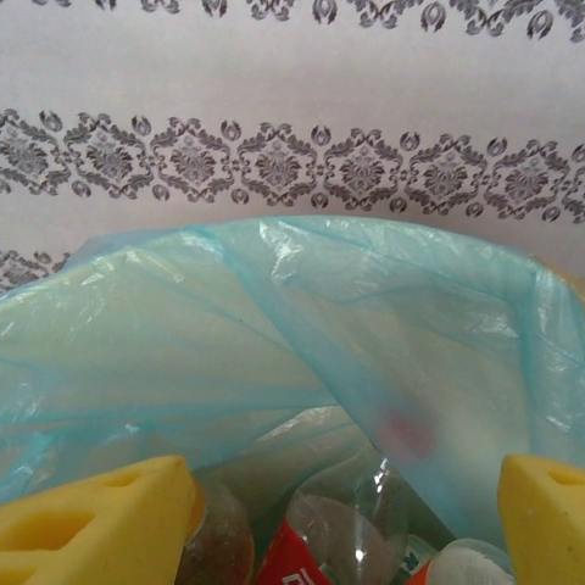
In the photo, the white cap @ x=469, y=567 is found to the right of the gripper.
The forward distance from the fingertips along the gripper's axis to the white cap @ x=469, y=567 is 2.6 inches.
